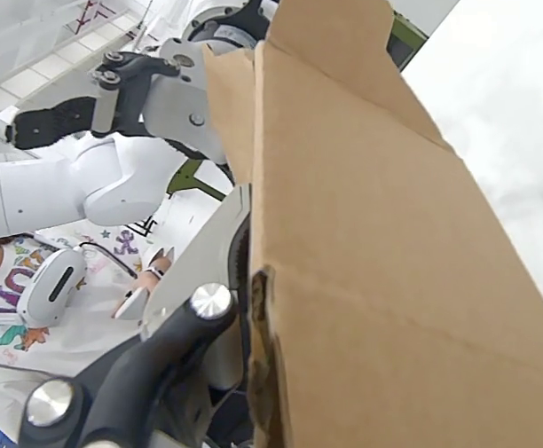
Depth comparison between point (523, 221) and point (453, 52): which is farther?
point (453, 52)
distance camera point (452, 100)
Report lengths in centimetres.
approx. 40.7 cm
What's the depth to point (467, 444), in centimetres?
approx. 6.6 cm
closer one? point (382, 374) / point (82, 100)
point (382, 374)
Please report the distance between the lens and point (274, 264). Report lengths in centimetres.
approx. 6.5 cm
